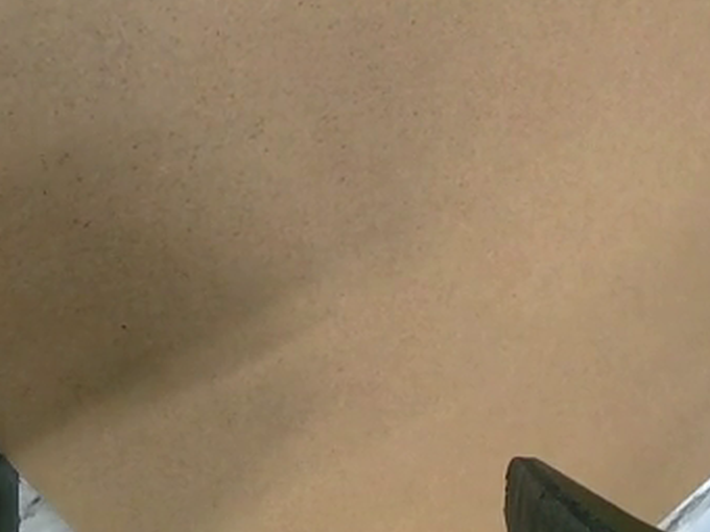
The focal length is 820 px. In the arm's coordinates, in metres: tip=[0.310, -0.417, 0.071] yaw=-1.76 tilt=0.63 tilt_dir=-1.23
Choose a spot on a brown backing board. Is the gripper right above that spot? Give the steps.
Brown backing board: pixel (301, 203)
Spot straight below the gripper: (182, 386)
Gap right in the image ≈ 0.029 m
Gap up in the image ≈ 0.035 m
Image right, in the arm's axes = (cos(yaw), sin(yaw)) = (cos(-1.76), sin(-1.76)) = (-0.188, -0.982)
Image up, in the arm's axes = (-sin(yaw), cos(yaw)) = (0.982, -0.188)
Move = gap right * image right + gap up * image up = 0.029 * (-0.188, -0.982) + 0.035 * (0.982, -0.188) = (0.029, -0.035) m
Goal = tip + move = (0.310, -0.417) + (0.029, -0.035) = (0.339, -0.452) m
Distance to move = sqrt(0.029^2 + (-0.035)^2) = 0.045 m
Lined up (within 0.02 m)? 0.045 >= 0.02, so no
